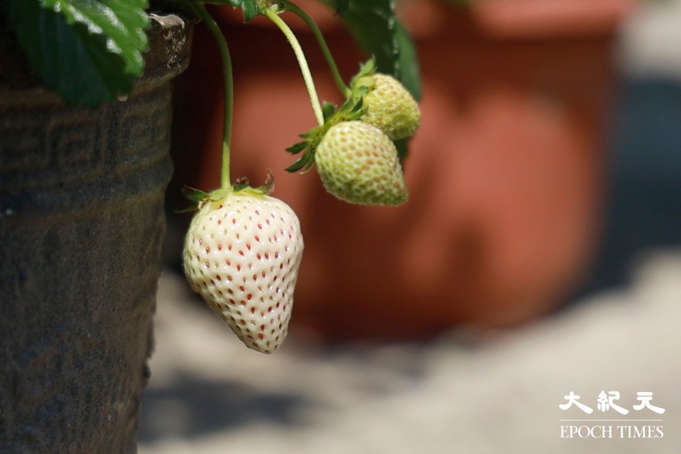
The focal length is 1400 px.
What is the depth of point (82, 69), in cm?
29.2
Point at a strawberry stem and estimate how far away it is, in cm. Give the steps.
Pixel: (301, 62)
Edges: (271, 8), (323, 123)
Size in pixels = sqrt((323 - 271)^2 + (123 - 8)^2) = 126 px
Physical size ≈ 3.0 cm
Distance = focal length * physical size / size in pixels = 1400 * 3.0 / 126 = 33.3 cm
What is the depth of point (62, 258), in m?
0.31
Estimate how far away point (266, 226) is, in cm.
32.3
